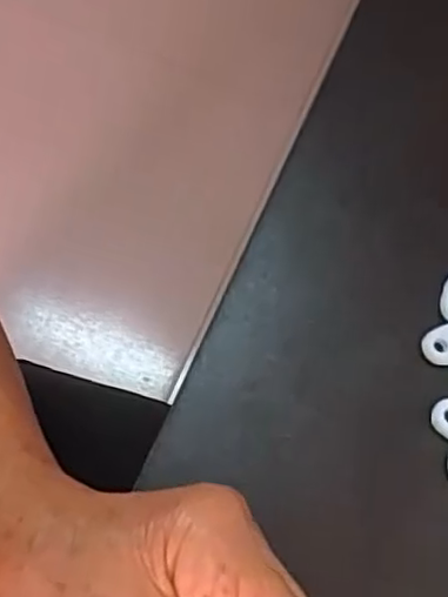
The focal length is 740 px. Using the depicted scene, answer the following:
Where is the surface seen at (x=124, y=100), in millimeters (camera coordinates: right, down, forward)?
(-239, -474, 1732)

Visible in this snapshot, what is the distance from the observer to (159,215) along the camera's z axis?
1.615 meters

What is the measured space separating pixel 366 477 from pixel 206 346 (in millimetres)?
79

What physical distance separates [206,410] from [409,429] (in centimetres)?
7.9

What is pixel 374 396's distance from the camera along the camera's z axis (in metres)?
0.295

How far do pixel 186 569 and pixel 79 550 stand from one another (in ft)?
0.106

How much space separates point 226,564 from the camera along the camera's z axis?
8.14 inches

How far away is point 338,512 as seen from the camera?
0.923 ft

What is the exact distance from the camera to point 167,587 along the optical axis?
20.8 cm

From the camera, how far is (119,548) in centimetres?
21.1

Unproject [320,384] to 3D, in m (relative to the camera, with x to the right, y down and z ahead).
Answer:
(0.038, 0.034, 0.296)

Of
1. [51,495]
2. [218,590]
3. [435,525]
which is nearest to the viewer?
[218,590]

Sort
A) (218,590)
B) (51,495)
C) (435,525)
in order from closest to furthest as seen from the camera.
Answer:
1. (218,590)
2. (51,495)
3. (435,525)

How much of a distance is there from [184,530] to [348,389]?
0.357 feet

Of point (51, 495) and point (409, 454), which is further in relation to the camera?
point (409, 454)

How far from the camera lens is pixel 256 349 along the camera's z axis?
30.0 centimetres

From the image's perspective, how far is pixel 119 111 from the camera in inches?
69.45

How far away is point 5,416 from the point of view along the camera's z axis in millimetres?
265

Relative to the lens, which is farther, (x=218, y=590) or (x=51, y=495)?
(x=51, y=495)

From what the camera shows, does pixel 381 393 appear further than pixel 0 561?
Yes

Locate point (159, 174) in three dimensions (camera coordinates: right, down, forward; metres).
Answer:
(-0.146, -0.279, 1.640)

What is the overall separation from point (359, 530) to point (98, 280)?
5.055 ft

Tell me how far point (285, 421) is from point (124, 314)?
53.08 inches
